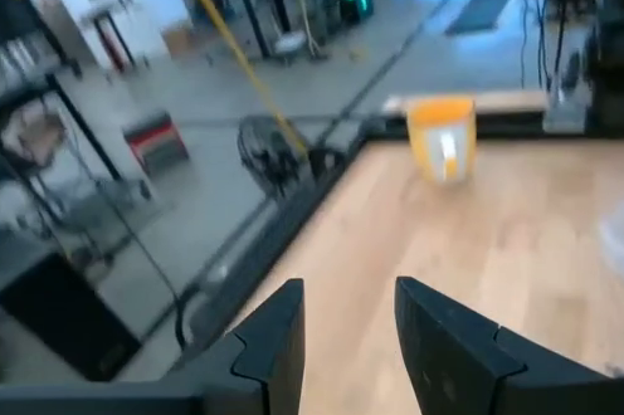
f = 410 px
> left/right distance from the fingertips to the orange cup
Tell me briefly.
15.6 centimeters to the right, roughly.
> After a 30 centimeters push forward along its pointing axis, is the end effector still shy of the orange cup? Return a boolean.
true
